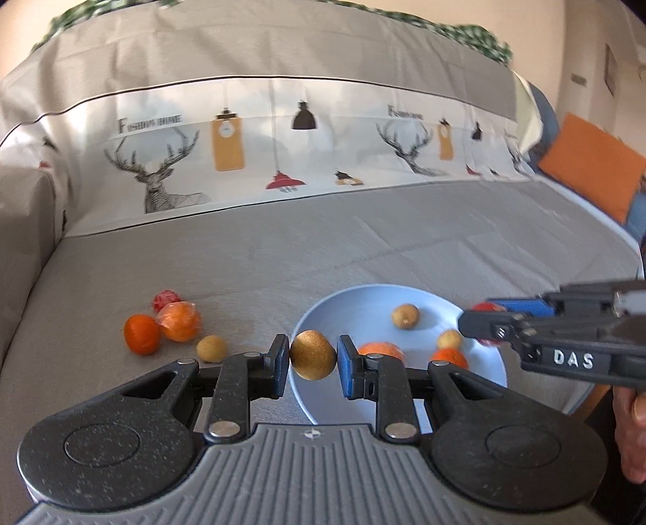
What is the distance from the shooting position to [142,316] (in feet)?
0.80

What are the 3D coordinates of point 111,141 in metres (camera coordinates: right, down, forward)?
(-0.384, -0.242, 0.434)

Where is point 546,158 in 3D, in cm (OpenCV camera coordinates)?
(109.8, -52.6, 104.2)

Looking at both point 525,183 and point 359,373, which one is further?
point 525,183

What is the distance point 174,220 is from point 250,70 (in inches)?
13.39

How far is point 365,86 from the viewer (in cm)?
61.5

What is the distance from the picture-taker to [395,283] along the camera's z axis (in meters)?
0.37

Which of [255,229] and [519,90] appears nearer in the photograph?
[255,229]

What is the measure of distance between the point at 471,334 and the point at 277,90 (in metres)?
0.58

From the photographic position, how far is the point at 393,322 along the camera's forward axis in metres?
0.30

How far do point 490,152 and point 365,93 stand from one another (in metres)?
0.54

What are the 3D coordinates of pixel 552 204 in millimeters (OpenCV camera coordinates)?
(741, -205, 707)

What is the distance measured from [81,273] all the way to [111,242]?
0.264 ft

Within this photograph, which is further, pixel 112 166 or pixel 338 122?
pixel 338 122

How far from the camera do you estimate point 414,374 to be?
96mm

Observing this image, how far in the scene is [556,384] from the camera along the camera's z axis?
0.23 meters

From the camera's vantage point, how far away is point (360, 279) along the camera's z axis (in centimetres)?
36.7

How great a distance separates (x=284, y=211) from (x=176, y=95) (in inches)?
12.59

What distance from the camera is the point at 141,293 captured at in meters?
0.31

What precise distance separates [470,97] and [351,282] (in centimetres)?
82.4

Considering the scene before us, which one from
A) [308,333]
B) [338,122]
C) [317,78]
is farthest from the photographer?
[338,122]

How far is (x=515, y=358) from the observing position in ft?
0.87

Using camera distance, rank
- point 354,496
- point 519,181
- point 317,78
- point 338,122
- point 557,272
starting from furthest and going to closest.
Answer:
point 519,181 > point 338,122 > point 317,78 > point 557,272 > point 354,496
